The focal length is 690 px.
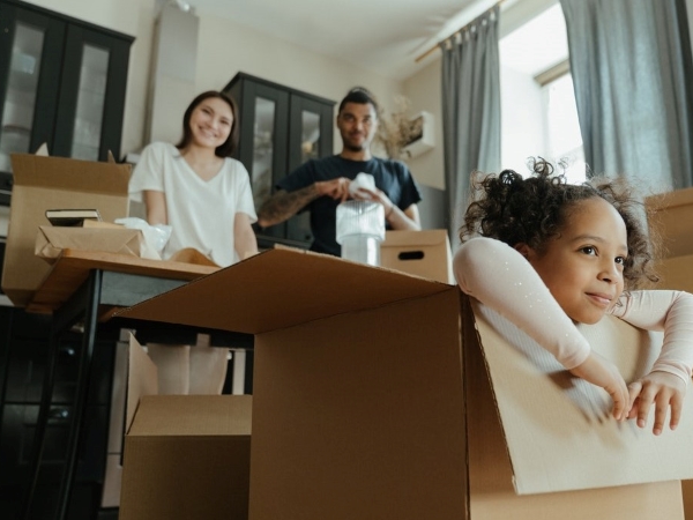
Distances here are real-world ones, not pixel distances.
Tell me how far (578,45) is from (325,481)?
272 centimetres

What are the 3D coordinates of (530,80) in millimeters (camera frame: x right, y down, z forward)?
(1029, -1004, 3791)

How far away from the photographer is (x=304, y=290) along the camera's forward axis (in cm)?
68

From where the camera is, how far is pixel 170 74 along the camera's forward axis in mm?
3509

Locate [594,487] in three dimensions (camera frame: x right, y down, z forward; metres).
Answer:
(0.23, 0.21, 0.63)

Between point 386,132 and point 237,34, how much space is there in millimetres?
999

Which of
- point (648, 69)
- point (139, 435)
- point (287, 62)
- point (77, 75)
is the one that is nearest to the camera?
point (139, 435)

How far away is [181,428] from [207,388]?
901 mm

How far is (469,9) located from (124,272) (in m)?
2.93

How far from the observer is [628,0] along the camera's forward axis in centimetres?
275

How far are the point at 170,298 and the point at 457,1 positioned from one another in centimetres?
339

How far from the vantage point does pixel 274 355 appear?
88cm

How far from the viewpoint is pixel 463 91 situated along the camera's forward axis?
3.65m

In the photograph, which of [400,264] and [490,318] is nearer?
[490,318]

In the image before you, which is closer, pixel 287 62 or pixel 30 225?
pixel 30 225

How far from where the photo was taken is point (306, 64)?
13.7ft

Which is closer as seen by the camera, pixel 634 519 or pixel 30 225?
pixel 634 519

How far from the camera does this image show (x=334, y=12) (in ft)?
12.5

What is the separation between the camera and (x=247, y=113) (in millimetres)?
3492

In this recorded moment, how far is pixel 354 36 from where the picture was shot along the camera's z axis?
4059mm

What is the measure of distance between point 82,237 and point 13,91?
1.98 m

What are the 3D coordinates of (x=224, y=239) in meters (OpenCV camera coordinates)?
(-0.37, -0.06, 2.15)

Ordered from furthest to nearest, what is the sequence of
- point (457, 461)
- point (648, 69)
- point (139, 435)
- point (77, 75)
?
1. point (77, 75)
2. point (648, 69)
3. point (139, 435)
4. point (457, 461)
